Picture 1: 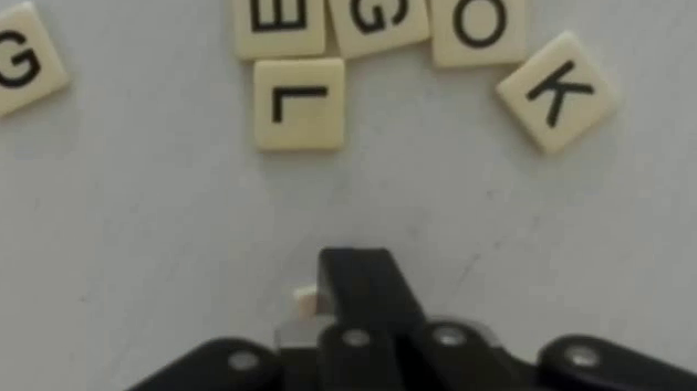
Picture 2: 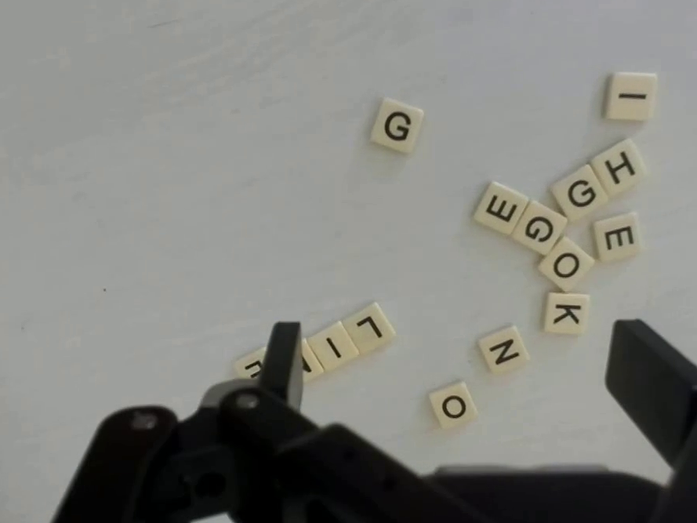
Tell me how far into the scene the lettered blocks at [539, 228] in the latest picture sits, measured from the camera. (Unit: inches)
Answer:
9.7 inches
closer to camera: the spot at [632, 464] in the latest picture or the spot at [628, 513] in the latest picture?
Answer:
the spot at [628, 513] in the latest picture
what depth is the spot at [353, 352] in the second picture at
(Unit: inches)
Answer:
10.5 inches
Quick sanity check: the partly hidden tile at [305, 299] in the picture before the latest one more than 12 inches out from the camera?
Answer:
nope
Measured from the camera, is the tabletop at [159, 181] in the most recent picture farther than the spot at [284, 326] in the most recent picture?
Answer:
yep
